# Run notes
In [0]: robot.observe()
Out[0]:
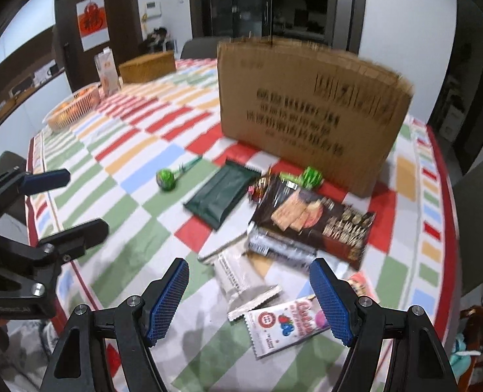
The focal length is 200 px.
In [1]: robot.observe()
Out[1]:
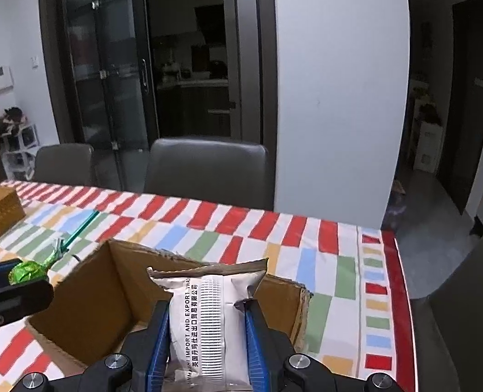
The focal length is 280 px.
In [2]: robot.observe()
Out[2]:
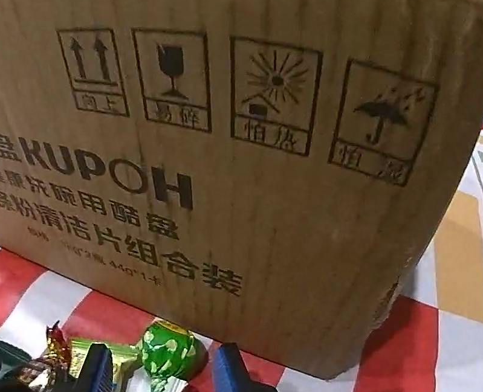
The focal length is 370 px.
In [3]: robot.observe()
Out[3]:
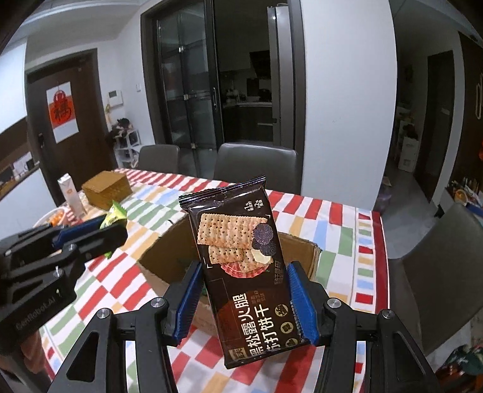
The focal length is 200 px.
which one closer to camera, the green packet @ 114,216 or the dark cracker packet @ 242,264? the dark cracker packet
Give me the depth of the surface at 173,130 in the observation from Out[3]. about 195.0 centimeters
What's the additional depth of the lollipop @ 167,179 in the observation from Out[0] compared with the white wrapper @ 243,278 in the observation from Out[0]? about 8.8 centimeters
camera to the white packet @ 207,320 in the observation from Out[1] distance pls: about 9.5 centimeters
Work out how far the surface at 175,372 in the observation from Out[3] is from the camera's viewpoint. about 21.3 centimeters
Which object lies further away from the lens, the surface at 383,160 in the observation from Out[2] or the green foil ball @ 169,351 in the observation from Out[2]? the green foil ball @ 169,351 in the observation from Out[2]
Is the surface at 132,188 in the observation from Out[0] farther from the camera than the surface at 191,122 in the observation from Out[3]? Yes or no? no
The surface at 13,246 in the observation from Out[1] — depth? about 51.7 centimeters
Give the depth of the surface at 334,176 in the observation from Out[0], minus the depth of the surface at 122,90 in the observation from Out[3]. -158.4 centimeters
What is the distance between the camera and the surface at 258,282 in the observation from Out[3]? about 10.5 centimeters
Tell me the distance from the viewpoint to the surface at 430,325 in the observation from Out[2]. about 17.2 centimeters
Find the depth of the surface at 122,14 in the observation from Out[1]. about 133.9 centimeters
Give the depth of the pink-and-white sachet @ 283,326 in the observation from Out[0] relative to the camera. about 13.1 centimeters
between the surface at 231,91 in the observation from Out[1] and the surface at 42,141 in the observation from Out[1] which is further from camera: the surface at 42,141 in the observation from Out[1]
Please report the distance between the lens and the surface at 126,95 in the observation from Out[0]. about 56.4 centimeters
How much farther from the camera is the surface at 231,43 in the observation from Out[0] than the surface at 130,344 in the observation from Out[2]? 6.8 centimeters
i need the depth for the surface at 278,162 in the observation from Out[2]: about 8.2 centimeters
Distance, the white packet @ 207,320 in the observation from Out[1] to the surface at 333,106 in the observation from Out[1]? about 127.2 centimeters
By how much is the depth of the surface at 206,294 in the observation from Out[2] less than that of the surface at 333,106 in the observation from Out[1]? 106.8 centimeters
